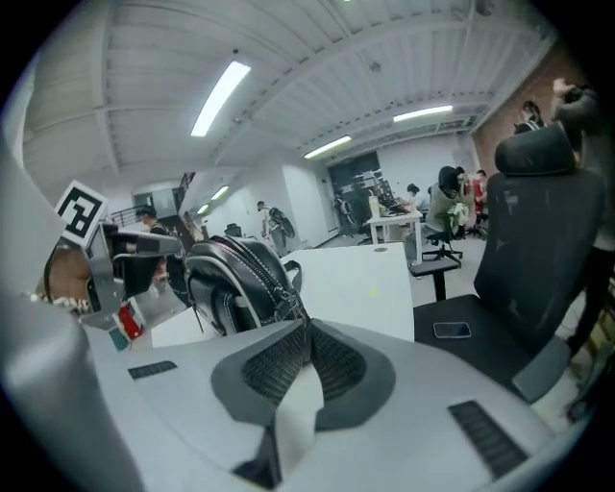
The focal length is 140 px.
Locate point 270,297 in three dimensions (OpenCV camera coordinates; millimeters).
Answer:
(-34, 45, 130)

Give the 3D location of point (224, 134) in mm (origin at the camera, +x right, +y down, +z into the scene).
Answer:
(-1535, -2151, 2065)

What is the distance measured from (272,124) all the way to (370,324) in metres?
3.350

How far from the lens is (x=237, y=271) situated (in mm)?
132

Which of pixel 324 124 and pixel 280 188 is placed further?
pixel 280 188

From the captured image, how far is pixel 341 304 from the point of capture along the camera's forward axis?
306 millimetres

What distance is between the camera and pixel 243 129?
1.869 m

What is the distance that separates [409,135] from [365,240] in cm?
322.5

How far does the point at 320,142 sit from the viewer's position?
3.189 metres

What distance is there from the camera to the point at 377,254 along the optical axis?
0.543 meters

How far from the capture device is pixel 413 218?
1300 millimetres

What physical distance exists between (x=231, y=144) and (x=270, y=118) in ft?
2.855

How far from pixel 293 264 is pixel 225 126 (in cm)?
288.7

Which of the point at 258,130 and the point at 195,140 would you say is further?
the point at 258,130

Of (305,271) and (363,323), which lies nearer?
(363,323)

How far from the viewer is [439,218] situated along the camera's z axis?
1.369 metres

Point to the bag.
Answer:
[231,279]

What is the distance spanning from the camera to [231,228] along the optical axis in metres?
4.025
